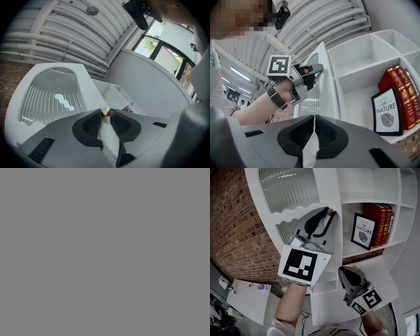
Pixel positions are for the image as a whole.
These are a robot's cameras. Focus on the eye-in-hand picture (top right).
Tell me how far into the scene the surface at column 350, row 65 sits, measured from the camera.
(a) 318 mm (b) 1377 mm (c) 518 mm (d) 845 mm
(c) 518 mm
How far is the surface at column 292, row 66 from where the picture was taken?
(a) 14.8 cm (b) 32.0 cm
(a) 14.8 cm
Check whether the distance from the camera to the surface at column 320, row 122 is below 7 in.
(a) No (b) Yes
(b) Yes
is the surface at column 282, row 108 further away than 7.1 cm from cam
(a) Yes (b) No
(a) Yes
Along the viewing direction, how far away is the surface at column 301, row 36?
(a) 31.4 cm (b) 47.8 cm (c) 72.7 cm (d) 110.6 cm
(d) 110.6 cm
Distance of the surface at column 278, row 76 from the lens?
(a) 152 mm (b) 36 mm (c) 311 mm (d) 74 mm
(a) 152 mm
